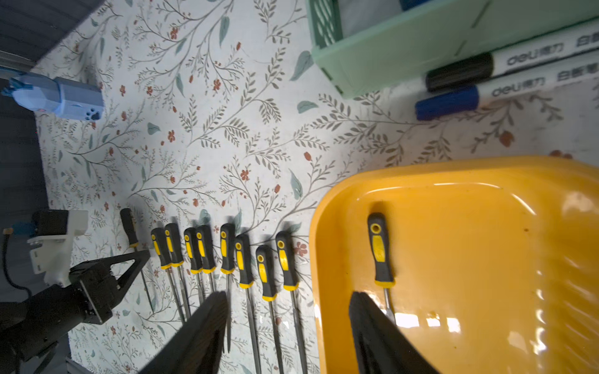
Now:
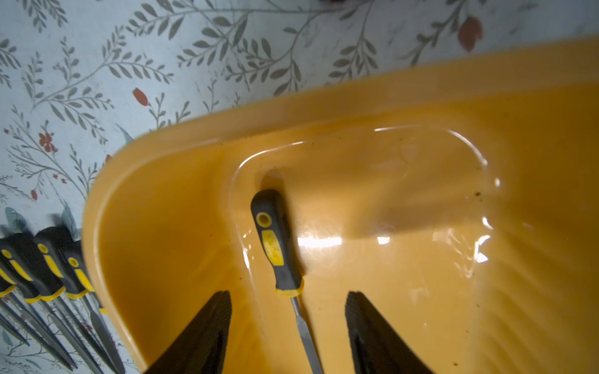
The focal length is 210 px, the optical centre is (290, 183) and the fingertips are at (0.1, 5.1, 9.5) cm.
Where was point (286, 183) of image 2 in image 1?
[389, 210]
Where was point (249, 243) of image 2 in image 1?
[360, 246]
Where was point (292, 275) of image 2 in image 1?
[389, 271]
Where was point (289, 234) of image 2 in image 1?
[389, 242]
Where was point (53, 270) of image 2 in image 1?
[221, 251]
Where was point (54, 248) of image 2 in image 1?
[229, 236]
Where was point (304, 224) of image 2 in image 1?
[399, 238]
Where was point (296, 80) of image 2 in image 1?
[400, 154]
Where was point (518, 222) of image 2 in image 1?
[558, 249]
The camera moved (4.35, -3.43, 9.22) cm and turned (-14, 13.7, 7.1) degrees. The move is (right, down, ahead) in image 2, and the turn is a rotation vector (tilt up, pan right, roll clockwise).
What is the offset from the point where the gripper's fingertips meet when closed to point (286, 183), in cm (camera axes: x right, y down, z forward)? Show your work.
Same point in image 1: (389, 210)
Lens distortion: small
Without the rotation = (389, 210) rotated by (14, -13.7, -7.1) degrees = (332, 150)
Disparity in x = 332 - 286 = 46 px
Pixels from centre = 332 - 290 = 42 px
Depth = (focal length * move right - pixels from centre * move ahead) / disparity = (210 * 4.35 - 42 * 9.22) / 46 = (913.5 - 387.24) / 46 = 526.26 / 46 = 11.4 cm
Right of the camera = (x - centre x) * depth / focal length = (286 - 290) * 11.4 / 210 = -0.2 cm
Down from the camera = (y - centre y) * depth / focal length = (183 - 183) * 11.4 / 210 = 0.0 cm
Offset = (right, down, depth) - fingertips = (-0.2, 0.0, 11.4) - (0.1, 5.1, 9.5) = (-0.3, -5.1, 1.9) cm
Between the fingers? no
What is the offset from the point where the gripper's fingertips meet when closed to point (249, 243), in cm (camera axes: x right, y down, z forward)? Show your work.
Same point in image 1: (360, 246)
Lens distortion: small
Without the rotation = (360, 246) rotated by (14, -13.7, -7.1) degrees = (309, 186)
Disparity in x = 309 - 249 = 60 px
Pixels from centre = 309 - 290 = 19 px
Depth = (focal length * move right - pixels from centre * move ahead) / disparity = (210 * 4.35 - 19 * 9.22) / 60 = (913.5 - 175.18) / 60 = 738.32 / 60 = 12.3 cm
Right of the camera ≈ -2.4 cm
Down from the camera ≈ 3.3 cm
Offset = (right, down, depth) - fingertips = (-2.4, 3.3, 12.3) - (0.1, 5.1, 9.5) = (-2.5, -1.8, 2.8) cm
Between the fingers? no
